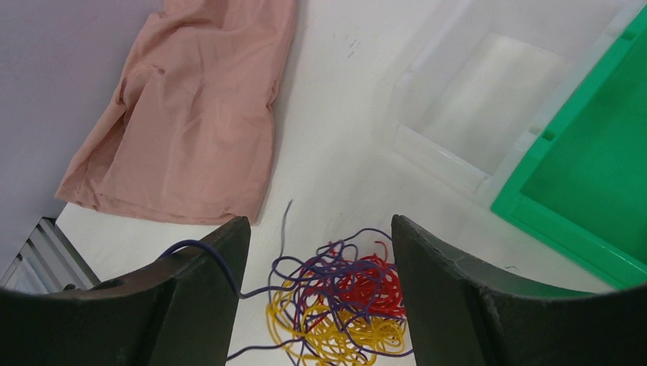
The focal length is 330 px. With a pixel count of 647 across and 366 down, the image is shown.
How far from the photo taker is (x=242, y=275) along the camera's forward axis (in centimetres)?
13.3

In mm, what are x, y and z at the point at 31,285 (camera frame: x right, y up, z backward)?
(-468, -164, -527)

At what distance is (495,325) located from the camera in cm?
6.0

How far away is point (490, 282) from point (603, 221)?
0.274 metres

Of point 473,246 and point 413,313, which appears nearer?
point 413,313

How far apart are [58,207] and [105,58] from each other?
0.277 metres

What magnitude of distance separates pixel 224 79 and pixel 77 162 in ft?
0.846

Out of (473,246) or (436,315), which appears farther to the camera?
(473,246)

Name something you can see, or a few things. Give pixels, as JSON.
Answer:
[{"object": "clear bin", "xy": [488, 84]}]

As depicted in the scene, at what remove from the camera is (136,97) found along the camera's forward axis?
1.713ft

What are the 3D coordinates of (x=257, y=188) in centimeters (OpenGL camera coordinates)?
(-7.7, -0.6, -39.6)

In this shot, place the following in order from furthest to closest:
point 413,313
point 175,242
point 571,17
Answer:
point 175,242
point 571,17
point 413,313

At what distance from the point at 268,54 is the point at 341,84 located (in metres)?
0.103

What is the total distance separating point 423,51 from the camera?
289 millimetres

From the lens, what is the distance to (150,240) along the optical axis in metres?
0.460

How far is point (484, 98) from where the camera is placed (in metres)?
0.336

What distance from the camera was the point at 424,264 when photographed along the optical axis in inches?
3.96

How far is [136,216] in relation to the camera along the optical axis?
1.561 feet
